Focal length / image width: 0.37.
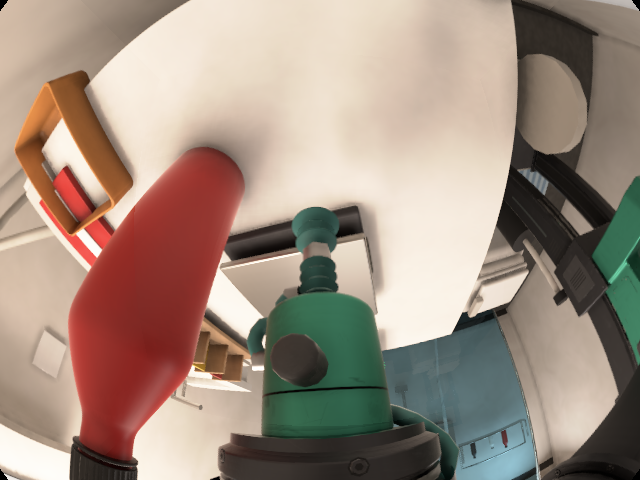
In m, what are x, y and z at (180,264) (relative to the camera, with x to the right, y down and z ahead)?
(-0.065, 0.011, 0.097)

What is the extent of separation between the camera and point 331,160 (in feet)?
0.584

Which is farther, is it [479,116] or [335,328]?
[479,116]

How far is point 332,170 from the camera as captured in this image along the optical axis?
0.184m

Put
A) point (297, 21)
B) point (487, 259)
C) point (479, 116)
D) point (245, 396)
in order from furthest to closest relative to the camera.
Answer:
point (245, 396), point (487, 259), point (479, 116), point (297, 21)

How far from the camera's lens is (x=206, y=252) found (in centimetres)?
11.8

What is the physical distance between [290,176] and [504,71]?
0.672 feet

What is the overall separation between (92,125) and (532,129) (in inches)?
15.42

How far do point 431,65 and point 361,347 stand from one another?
0.179m

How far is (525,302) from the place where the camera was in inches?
78.25

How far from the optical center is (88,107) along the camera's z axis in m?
0.112

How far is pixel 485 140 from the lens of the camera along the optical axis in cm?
16.0

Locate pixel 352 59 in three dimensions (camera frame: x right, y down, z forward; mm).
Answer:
(21, -119, 124)

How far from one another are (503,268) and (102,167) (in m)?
1.493

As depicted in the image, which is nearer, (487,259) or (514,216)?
(514,216)

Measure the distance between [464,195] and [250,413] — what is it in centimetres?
218.1

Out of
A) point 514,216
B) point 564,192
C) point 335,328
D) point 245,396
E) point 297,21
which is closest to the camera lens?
point 335,328

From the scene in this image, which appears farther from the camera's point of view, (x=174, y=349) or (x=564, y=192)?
(x=564, y=192)

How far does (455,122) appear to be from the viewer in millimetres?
152

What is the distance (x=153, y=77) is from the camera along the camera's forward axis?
0.381 ft

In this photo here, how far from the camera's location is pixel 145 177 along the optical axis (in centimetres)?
17.4

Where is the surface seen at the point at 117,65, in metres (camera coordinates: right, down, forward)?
(-0.159, -0.137, 0.100)

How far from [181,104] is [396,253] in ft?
0.825
